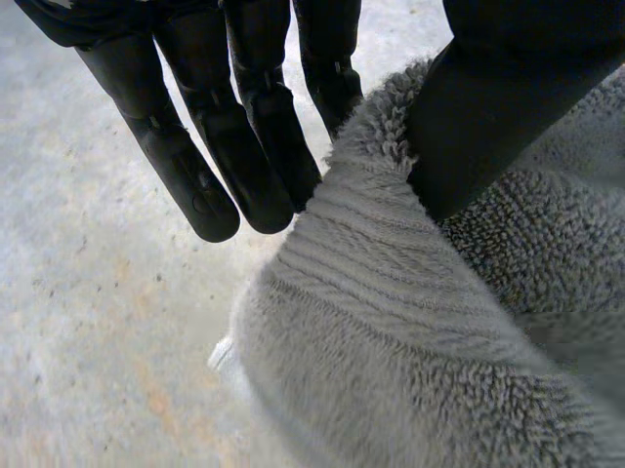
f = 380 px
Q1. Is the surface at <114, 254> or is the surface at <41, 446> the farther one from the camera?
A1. The surface at <114, 254>.

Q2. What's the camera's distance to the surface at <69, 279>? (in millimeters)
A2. About 574 millimeters.

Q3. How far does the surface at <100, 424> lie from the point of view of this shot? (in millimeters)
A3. About 478 millimeters.

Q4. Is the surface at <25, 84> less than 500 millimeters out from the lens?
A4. Nope.

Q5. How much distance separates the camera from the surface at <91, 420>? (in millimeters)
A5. About 481 millimeters.

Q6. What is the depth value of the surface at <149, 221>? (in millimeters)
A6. About 609 millimeters.

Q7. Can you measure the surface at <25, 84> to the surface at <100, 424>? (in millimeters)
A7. About 696 millimeters.

